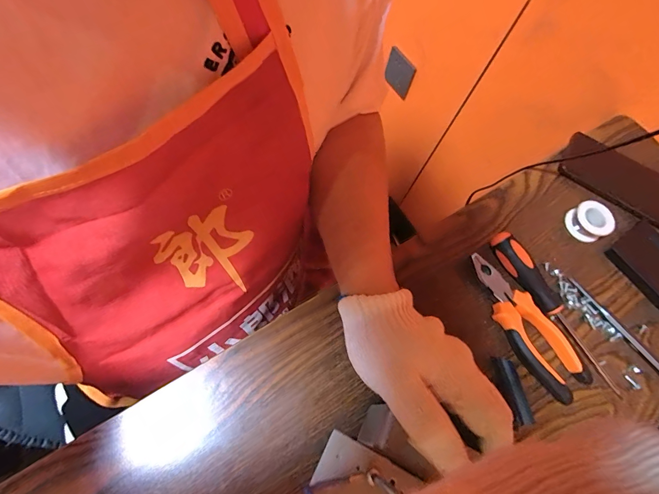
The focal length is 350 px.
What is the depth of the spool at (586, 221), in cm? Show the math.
Opposite edges: (568, 232), (611, 211)
True size across the line of sight ≈ 5.5 cm
Size in pixels = √((611 - 568)² + (232 - 211)²) = 48 px
Depth = focal length · true size / size in pixels = 350 · 5.5 / 48 = 40.1 cm
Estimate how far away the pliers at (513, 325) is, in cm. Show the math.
Opposite edges: (475, 253), (585, 384)
True size across the line of sight ≈ 16.8 cm
Size in pixels = √((585 - 475)² + (384 - 253)²) = 171 px
Depth = focal length · true size / size in pixels = 350 · 16.8 / 171 = 34.4 cm
